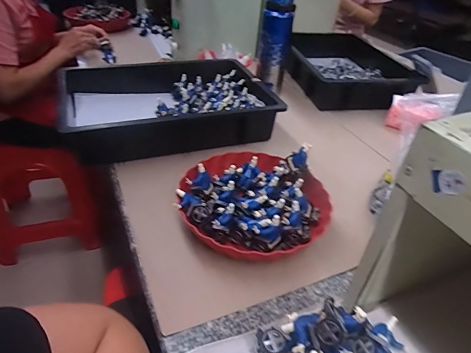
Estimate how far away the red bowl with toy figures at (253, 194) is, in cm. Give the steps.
Edge pixels: (176, 205), (332, 205)
Actual size ≈ 25.8 cm
Size in the image = 332 - 176 = 156 px
Focal length ≈ 350 px
Depth = focal length * actual size / size in the image = 350 * 25.8 / 156 = 57.9 cm
